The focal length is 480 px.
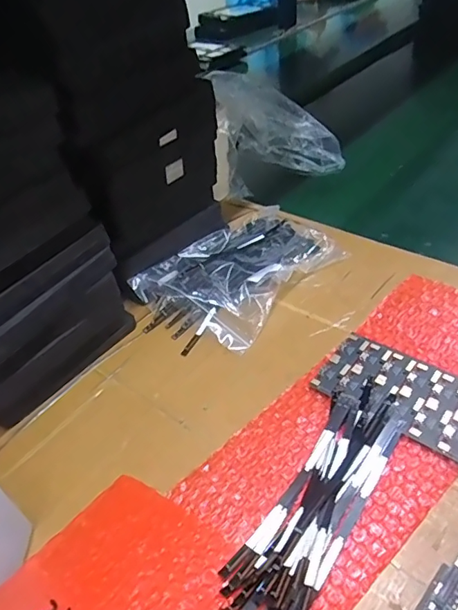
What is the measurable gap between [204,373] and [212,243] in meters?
0.182

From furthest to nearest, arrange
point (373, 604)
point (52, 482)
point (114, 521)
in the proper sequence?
point (52, 482) > point (114, 521) > point (373, 604)

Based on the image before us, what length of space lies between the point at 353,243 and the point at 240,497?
35.5 centimetres

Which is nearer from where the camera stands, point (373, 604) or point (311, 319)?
point (373, 604)

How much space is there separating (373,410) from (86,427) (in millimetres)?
245

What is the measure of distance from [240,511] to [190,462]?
58 millimetres

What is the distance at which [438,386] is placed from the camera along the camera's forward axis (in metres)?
0.409

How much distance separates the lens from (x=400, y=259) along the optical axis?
559 mm

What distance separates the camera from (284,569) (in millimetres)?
308

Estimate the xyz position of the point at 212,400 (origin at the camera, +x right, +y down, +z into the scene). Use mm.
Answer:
(-15, 85, 427)

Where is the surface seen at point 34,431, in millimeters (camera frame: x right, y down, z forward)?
(-172, 112, 426)

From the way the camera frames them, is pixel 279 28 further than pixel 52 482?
Yes

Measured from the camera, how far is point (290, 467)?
0.373m

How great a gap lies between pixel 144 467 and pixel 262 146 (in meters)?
0.476

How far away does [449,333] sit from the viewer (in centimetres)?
44.5

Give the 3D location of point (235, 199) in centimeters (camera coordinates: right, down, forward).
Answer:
(1.0, -15.4, 70.3)

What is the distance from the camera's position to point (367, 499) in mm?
346

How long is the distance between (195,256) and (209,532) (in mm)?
305

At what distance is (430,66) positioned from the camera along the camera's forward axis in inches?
58.36

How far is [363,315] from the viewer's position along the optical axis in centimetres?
49.0

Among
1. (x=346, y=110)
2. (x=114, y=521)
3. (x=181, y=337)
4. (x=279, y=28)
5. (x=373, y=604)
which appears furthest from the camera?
(x=346, y=110)

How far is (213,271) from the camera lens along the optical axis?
51.6cm

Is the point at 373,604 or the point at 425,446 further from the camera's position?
the point at 425,446
